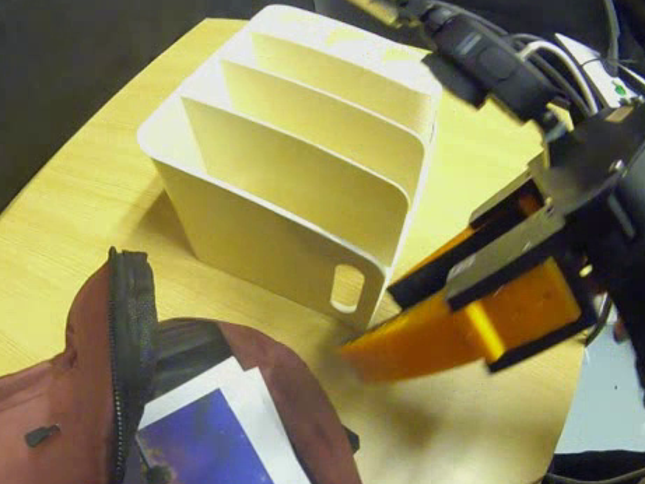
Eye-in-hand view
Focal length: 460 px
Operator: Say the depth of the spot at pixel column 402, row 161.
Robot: 47.9 centimeters or so.
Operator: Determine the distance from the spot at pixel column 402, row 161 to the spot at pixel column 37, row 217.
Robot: About 47.9 centimeters apart.
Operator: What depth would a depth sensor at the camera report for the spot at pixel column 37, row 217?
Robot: That's 52.2 centimeters.
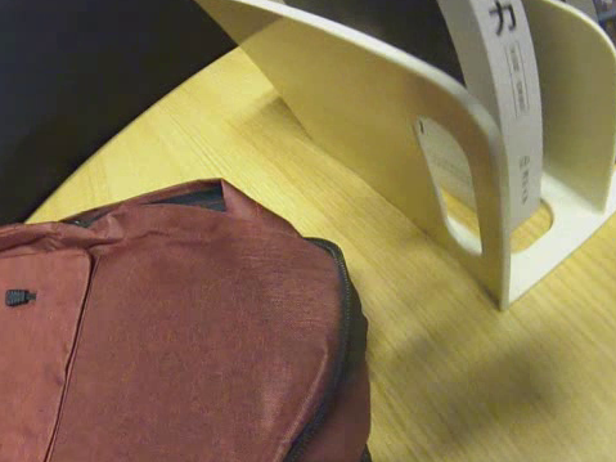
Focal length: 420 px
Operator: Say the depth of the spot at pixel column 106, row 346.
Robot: 20.0 centimeters or so.
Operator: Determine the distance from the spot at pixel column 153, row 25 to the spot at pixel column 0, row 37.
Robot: About 18.6 centimeters apart.
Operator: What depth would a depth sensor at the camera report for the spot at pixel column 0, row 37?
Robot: That's 32.0 centimeters.
